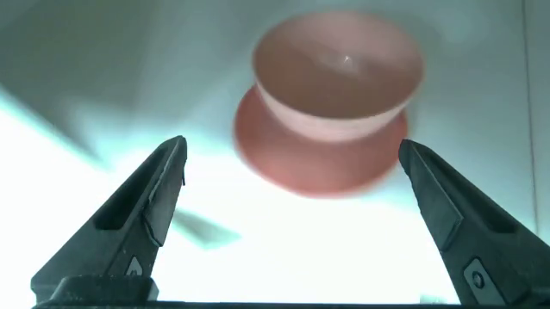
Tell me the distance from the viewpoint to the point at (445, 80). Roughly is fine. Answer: I'd estimate 13 in.
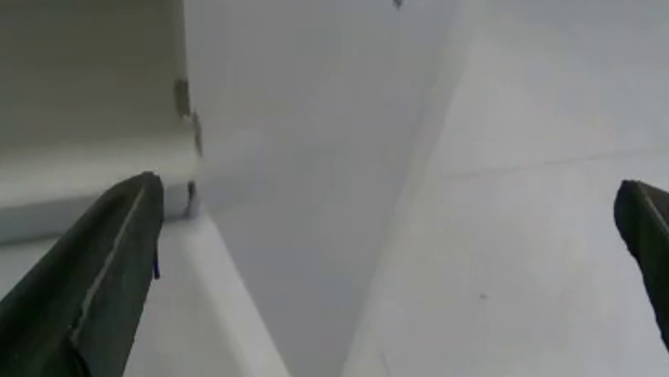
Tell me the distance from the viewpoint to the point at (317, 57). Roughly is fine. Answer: I'd estimate 15 in.
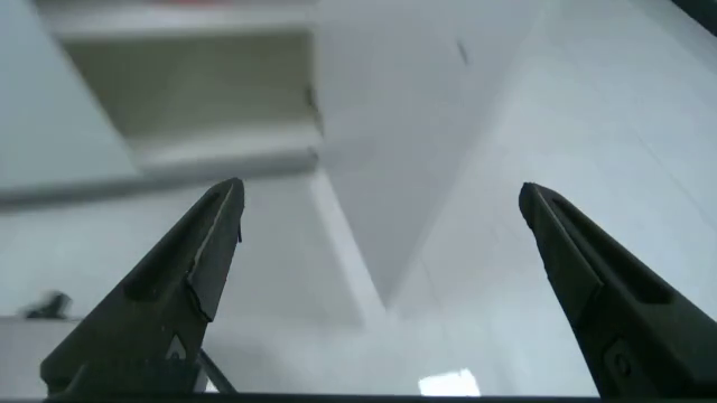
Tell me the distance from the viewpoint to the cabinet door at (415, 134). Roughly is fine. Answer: I'd estimate 13 in.
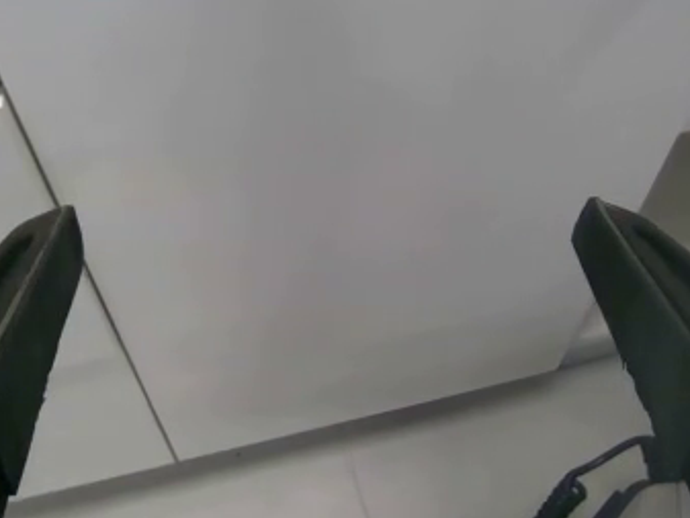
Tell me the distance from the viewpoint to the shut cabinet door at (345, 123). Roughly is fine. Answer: I'd estimate 13 in.
